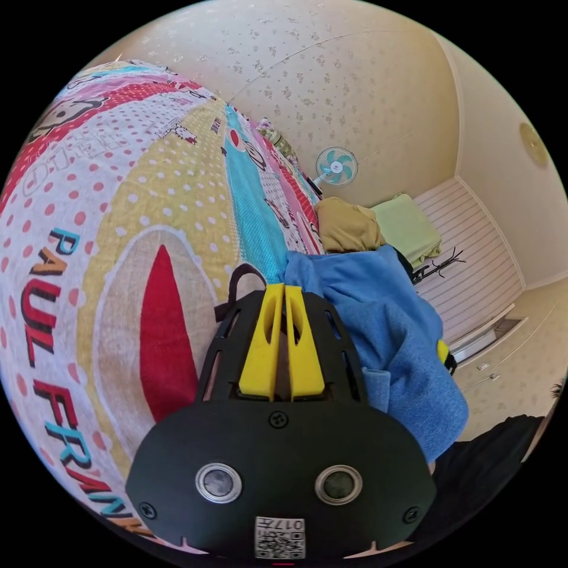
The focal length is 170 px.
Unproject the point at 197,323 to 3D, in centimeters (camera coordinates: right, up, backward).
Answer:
(-6.1, -2.3, -10.2)

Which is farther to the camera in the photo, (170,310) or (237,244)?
(237,244)

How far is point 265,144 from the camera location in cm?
85.0

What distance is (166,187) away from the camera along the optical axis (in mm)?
119

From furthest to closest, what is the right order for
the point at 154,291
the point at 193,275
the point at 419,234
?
the point at 419,234, the point at 193,275, the point at 154,291

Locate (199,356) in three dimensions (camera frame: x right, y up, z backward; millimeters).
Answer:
(-57, -43, -94)

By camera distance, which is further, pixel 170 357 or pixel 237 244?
pixel 237 244

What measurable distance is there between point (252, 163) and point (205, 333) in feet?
1.626

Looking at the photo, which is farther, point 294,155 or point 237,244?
point 294,155

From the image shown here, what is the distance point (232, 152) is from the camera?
0.308 meters

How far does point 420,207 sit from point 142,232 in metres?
3.302

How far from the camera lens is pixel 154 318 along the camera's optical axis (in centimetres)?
7.9

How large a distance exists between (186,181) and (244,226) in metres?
0.091

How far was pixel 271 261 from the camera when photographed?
22.8 cm

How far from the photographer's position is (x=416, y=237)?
1838 mm

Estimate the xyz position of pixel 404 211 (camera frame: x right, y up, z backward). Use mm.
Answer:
(1744, 1161, -1955)

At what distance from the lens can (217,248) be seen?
0.145 metres

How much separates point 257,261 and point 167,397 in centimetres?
16.2

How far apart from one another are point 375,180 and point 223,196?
7.974 ft

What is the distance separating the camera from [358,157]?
1.442 meters

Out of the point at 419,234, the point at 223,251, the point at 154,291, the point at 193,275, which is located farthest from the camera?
the point at 419,234

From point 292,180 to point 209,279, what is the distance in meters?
0.881

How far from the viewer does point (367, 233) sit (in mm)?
553
